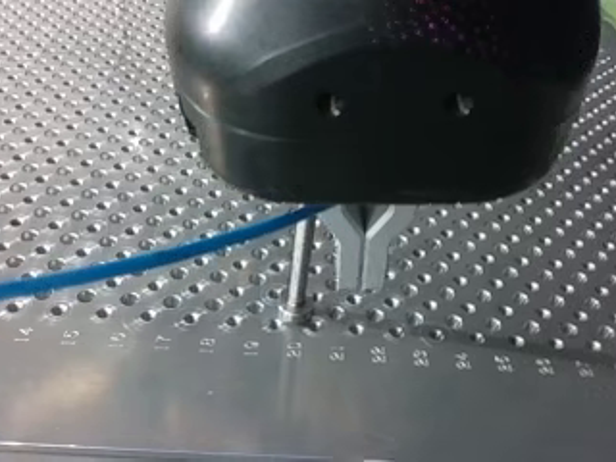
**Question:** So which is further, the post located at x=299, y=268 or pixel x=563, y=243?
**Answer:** pixel x=563, y=243

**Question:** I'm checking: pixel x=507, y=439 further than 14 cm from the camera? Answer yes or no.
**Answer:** yes

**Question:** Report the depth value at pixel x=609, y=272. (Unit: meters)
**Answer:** about 0.336 m

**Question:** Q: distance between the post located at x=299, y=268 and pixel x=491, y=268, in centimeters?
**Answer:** about 12.4 cm

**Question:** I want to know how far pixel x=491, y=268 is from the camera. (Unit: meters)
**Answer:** about 0.327 m

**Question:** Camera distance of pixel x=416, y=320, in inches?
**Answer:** about 11.6 in

